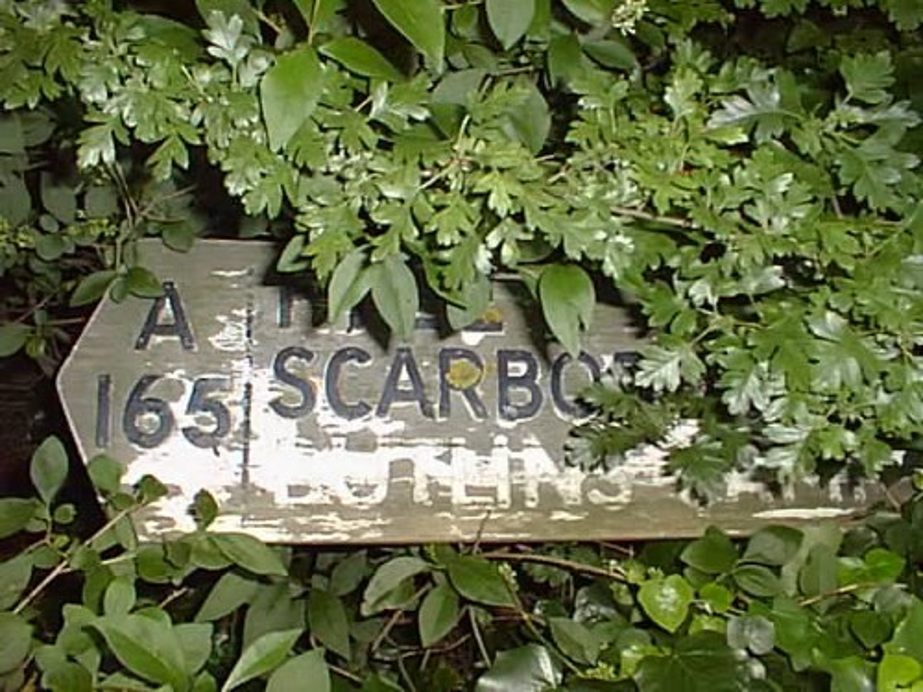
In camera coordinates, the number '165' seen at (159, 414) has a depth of 1524 mm.
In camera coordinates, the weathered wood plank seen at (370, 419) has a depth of 1547 mm.
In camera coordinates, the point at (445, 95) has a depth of 1379 mm.
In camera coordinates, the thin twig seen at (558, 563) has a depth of 1709 mm.
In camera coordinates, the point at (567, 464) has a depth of 1567 mm.
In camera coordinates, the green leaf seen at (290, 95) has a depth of 1167 mm.
